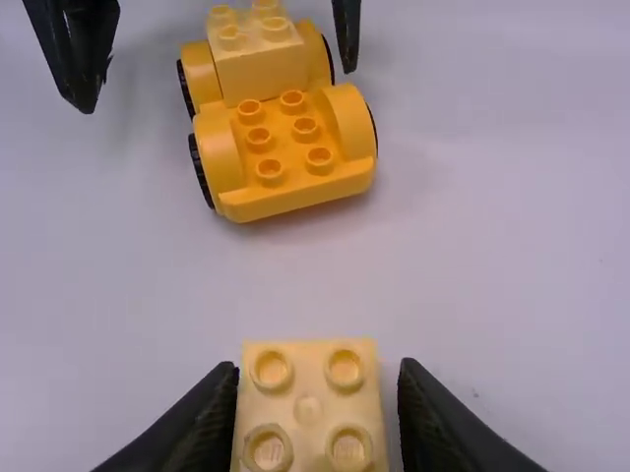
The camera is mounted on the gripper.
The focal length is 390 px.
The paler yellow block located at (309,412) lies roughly 0.9 centimeters from the fingertips.
